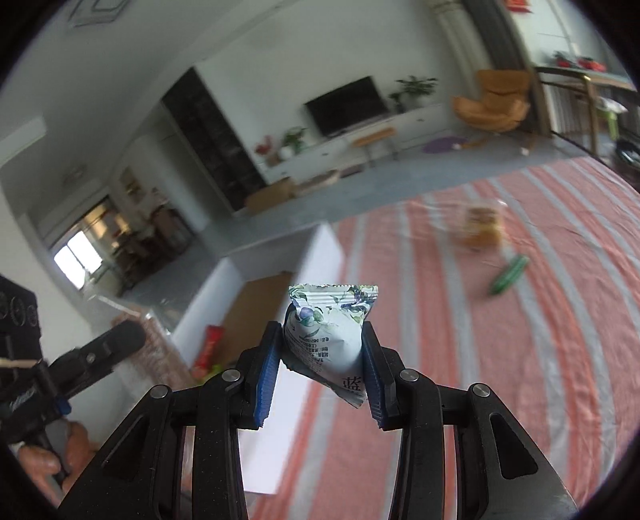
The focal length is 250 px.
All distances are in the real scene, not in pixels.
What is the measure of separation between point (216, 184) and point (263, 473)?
151.35 inches

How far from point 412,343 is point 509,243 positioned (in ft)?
0.830

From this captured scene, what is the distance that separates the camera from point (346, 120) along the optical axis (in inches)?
101.90

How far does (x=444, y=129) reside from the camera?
7.170 ft

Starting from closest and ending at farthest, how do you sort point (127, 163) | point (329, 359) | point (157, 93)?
1. point (329, 359)
2. point (157, 93)
3. point (127, 163)

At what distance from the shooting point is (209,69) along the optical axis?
232.1cm

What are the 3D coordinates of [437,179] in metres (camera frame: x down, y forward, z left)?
(-0.663, 1.688, -0.941)

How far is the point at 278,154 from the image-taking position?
10.049 feet

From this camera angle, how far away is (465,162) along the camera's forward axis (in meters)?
1.678

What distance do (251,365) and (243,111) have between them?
3.516 meters

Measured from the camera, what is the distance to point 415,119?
87.55 inches

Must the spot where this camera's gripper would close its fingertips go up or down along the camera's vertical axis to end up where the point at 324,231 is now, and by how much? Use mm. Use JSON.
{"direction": "up", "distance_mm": 106}

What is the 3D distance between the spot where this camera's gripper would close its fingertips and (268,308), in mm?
428

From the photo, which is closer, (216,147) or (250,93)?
(250,93)

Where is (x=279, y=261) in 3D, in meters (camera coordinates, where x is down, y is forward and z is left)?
(-0.009, 0.607, 0.095)

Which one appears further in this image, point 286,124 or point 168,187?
point 168,187

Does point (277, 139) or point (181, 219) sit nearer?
point (277, 139)

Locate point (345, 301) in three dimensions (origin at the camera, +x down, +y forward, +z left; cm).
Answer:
(1.7, 11.1, -1.3)

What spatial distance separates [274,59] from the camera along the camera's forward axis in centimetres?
220.2

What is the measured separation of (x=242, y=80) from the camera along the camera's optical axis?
2.442 m

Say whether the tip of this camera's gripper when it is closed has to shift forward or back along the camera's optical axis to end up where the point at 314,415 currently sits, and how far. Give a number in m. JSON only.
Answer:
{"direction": "forward", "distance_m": 0.166}

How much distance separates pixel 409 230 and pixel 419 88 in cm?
258.9

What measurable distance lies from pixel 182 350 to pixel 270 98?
10.238 ft

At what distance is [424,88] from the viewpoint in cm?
202.1

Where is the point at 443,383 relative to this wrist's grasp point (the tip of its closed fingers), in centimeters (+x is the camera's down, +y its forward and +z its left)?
(10.7, 11.7, -15.1)

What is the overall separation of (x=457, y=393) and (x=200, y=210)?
4.628 metres

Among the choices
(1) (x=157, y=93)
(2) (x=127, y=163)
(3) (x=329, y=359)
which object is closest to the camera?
(3) (x=329, y=359)
